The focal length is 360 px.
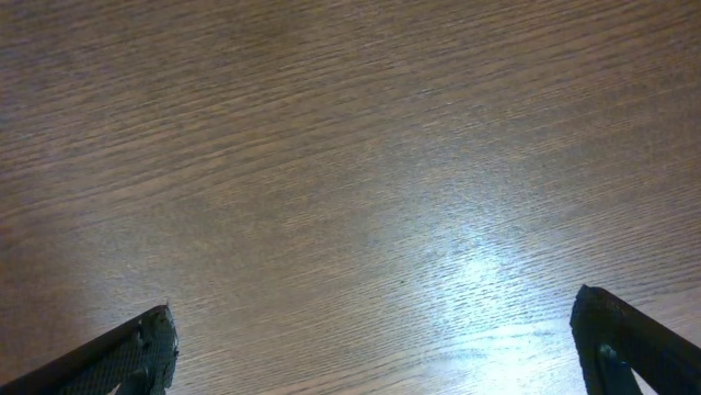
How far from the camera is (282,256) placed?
0.20 metres

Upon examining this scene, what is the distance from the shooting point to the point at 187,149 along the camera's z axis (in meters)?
0.18

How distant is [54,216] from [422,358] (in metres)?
0.23

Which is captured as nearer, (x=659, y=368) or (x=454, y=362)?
(x=659, y=368)

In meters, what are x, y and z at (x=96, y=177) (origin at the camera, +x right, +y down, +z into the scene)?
(-0.128, -0.010, 0.181)

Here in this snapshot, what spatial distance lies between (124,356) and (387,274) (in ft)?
0.53

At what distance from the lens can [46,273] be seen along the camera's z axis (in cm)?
19.2

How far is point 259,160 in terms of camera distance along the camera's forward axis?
188mm

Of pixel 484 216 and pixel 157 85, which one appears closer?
pixel 157 85

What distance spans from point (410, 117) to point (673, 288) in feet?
0.75

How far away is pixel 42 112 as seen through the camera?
0.17m

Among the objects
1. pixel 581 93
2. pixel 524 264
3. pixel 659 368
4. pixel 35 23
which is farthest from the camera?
pixel 524 264

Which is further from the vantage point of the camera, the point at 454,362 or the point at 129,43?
the point at 454,362

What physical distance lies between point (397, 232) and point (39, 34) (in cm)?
19.9

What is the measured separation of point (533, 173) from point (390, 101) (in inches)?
3.82

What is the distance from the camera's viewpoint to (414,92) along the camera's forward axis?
0.612 feet

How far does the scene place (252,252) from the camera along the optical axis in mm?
202

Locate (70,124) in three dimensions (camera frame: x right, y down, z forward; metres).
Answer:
(-0.135, -0.035, 0.172)

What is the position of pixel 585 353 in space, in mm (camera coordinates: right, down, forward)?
(57, 37, 84)

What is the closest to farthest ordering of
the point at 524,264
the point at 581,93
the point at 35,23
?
the point at 35,23
the point at 581,93
the point at 524,264

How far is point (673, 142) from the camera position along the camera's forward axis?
21.3 cm

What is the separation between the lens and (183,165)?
7.24 inches

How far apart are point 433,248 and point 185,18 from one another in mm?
179
